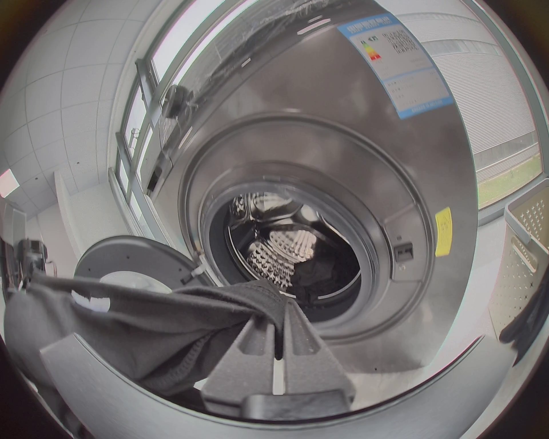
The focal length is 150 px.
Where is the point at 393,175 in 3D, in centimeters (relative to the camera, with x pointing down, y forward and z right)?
(-4.0, 11.1, 10.8)

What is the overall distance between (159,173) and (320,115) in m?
0.325

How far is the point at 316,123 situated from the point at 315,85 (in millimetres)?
37

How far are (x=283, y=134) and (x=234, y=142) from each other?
6.5 cm

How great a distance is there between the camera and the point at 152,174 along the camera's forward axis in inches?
10.67

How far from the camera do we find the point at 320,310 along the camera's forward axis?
11.09 inches

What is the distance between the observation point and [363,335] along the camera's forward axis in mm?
208

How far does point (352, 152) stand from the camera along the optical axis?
0.121 metres

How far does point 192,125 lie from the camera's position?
176 mm

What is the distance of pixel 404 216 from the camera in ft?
0.397

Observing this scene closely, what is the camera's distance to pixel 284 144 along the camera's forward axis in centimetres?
14.7

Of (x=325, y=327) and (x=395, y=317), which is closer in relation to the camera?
(x=395, y=317)

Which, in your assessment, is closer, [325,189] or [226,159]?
[325,189]

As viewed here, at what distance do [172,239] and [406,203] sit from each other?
0.490 meters

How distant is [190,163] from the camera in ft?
0.702

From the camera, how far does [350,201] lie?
145mm

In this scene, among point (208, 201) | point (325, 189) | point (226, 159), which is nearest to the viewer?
point (325, 189)

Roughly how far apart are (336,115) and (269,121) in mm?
69

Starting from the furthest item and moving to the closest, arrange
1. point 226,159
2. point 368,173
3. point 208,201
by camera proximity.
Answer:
1. point 208,201
2. point 226,159
3. point 368,173

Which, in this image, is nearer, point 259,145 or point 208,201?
point 259,145

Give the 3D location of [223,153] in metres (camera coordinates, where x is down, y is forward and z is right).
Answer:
(-0.088, 0.183, -0.069)

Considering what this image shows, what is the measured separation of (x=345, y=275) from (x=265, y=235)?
0.367 meters

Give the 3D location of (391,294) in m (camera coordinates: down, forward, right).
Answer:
(0.104, 0.158, 0.159)
